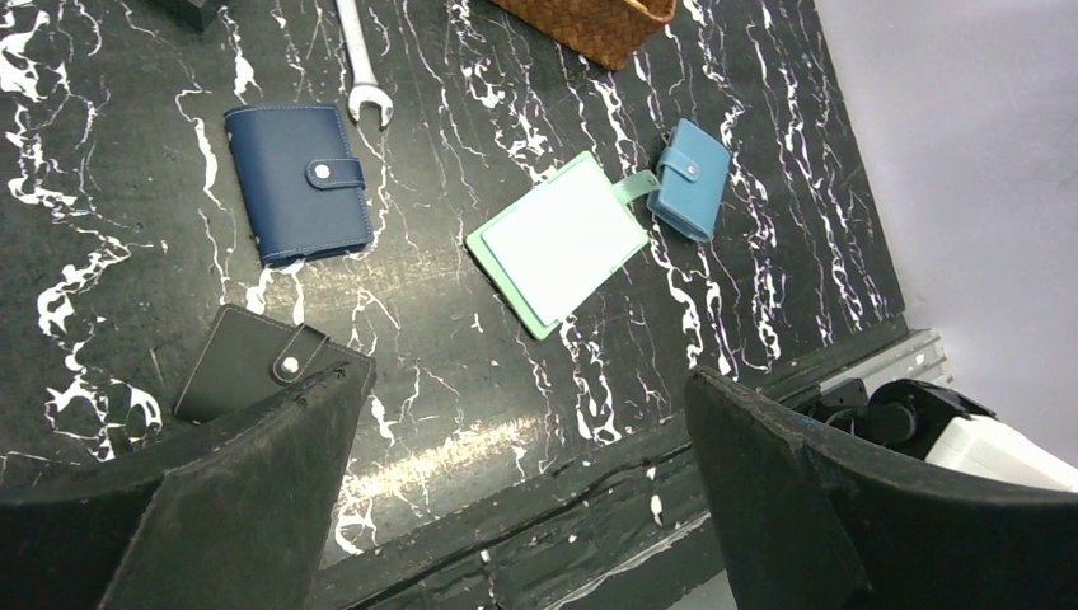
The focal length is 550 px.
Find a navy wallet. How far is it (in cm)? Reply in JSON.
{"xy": [298, 165], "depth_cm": 37.3}
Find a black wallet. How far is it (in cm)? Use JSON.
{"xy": [259, 355], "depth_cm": 34.6}
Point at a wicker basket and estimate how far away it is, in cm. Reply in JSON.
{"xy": [604, 28], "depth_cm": 49.2}
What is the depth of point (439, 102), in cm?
45.0
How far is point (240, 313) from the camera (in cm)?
34.7
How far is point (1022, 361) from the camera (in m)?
0.659
